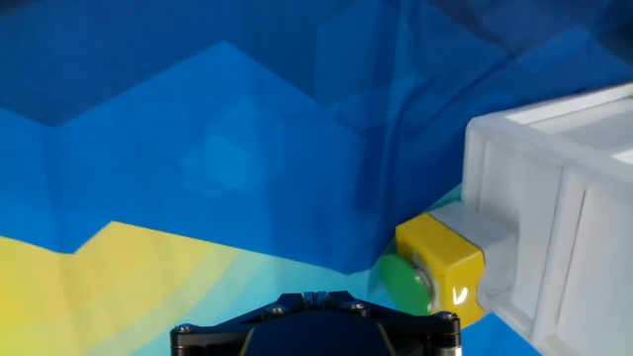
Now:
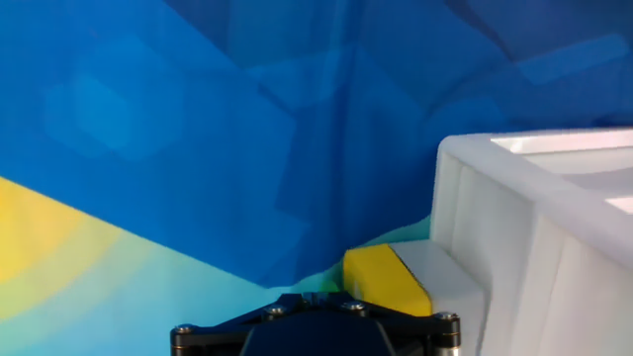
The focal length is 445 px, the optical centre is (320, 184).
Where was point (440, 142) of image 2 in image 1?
[467, 124]
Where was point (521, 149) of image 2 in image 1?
[529, 120]
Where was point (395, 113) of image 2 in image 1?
[434, 108]
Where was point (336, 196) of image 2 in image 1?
[394, 182]
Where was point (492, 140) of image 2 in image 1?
[507, 117]
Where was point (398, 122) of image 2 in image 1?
[437, 115]
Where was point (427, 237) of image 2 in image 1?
[459, 199]
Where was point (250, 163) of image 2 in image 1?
[329, 170]
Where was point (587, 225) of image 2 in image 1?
[613, 181]
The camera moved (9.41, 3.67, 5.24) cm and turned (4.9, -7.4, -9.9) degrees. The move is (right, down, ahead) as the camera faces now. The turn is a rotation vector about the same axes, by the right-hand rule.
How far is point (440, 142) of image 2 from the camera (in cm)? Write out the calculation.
Match in image 1: (467, 124)
Lens distortion: small
With the camera's turn undone = (467, 124) rotated by (-4.9, 7.4, 9.9) degrees = (538, 193)
Parallax in x = 538 - 440 = 98 px
Pixels from centre = 538 - 320 = 218 px
Depth = (focal length * move right - pixels from centre * move ahead) / parallax = (445 * 9.41 - 218 * 5.24) / 98 = (4187.45 - 1142.32) / 98 = 3045.13 / 98 = 31.1 cm
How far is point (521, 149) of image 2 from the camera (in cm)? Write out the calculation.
Match in image 1: (529, 120)
Lens distortion: small
With the camera's turn undone = (529, 120) rotated by (-4.9, 7.4, 9.9) degrees = (608, 199)
Parallax in x = 608 - 521 = 87 px
Pixels from centre = 608 - 320 = 288 px
Depth = (focal length * move right - pixels from centre * move ahead) / parallax = (445 * 9.41 - 288 * 5.24) / 87 = (4187.45 - 1509.12) / 87 = 2678.33 / 87 = 30.8 cm
